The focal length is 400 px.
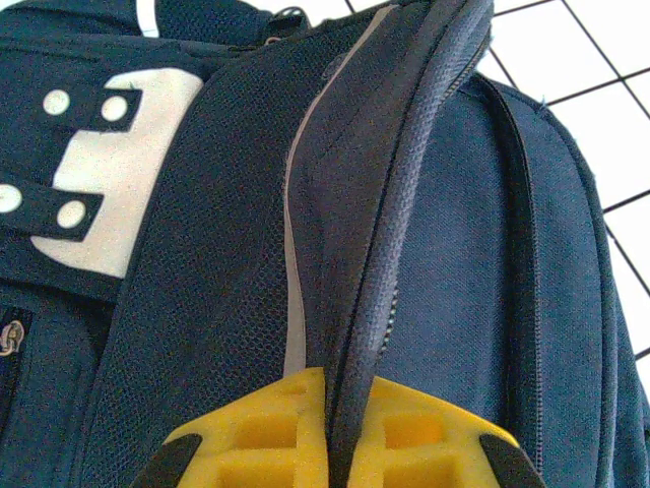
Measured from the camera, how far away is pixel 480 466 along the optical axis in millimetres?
57

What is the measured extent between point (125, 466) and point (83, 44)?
0.674 ft

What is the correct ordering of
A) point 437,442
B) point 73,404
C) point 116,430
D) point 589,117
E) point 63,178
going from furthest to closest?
1. point 589,117
2. point 63,178
3. point 73,404
4. point 116,430
5. point 437,442

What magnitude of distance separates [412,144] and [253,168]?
98 millimetres

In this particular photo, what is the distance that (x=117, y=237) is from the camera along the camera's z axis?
0.178 metres

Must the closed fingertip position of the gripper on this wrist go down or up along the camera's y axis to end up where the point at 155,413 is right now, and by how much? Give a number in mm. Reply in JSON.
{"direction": "down", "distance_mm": 22}

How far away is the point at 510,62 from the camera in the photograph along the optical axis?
35.0cm

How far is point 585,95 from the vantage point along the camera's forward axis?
34.6cm

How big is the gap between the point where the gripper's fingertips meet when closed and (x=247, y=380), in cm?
3.9

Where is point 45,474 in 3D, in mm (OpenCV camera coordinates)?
(-108, 88, 155)

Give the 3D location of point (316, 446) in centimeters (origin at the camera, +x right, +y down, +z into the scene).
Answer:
(-0.1, 3.1, 6.1)

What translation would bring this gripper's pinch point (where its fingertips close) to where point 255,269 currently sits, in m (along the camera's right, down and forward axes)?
(-0.025, -0.026, 0.044)

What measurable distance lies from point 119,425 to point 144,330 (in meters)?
0.032

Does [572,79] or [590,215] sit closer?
[590,215]

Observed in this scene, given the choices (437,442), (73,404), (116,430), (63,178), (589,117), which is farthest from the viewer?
(589,117)

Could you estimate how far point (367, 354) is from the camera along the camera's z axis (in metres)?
0.067

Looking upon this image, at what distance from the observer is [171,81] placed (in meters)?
0.197

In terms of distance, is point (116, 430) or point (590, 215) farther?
point (590, 215)

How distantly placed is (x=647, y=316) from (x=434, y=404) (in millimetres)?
304

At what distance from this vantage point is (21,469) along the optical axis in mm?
155

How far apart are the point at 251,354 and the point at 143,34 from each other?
0.731 ft

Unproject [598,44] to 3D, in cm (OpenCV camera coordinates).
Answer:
(25.4, -18.6, 36.6)

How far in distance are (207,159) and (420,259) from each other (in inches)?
3.79

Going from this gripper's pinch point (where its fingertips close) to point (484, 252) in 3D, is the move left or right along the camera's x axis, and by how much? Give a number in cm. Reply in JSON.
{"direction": "right", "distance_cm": 6.2}

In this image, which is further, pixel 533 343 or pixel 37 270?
pixel 37 270

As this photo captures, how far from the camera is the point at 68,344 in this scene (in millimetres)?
166

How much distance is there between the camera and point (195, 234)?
0.160 metres
